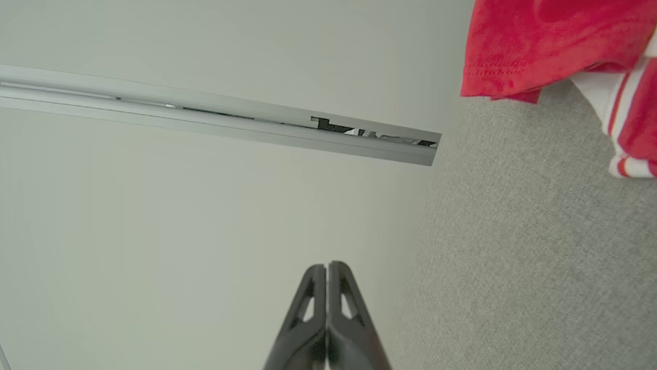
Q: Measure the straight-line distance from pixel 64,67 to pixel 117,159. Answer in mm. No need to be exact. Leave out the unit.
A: 156
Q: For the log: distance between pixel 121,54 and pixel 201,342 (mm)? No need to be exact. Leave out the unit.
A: 614
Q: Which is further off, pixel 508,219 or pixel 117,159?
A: pixel 117,159
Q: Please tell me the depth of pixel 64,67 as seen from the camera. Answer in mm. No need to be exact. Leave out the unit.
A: 545
